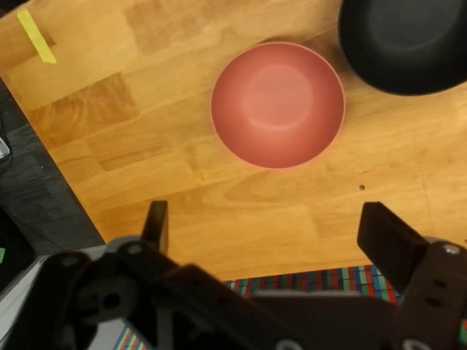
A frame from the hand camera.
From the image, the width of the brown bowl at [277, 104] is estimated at seven inches.
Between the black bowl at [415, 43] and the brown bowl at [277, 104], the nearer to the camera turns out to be the black bowl.
